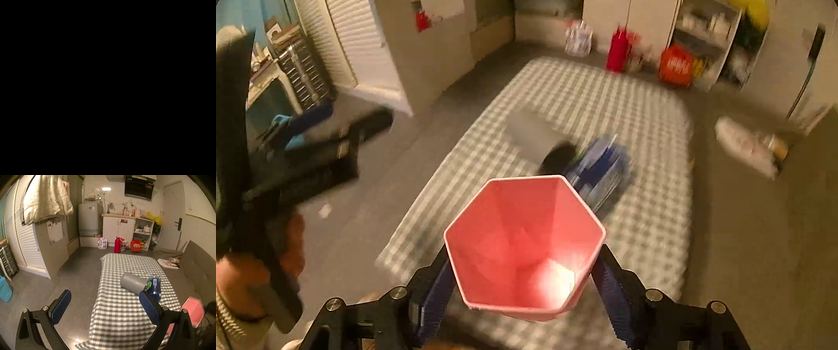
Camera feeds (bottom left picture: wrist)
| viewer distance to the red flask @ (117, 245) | 1.61 m |
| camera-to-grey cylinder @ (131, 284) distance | 0.31 m |
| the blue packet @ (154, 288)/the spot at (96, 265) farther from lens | the spot at (96, 265) |
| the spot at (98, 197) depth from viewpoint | 1.61 m |
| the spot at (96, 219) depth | 1.58 m |
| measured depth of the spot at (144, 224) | 1.75 m |
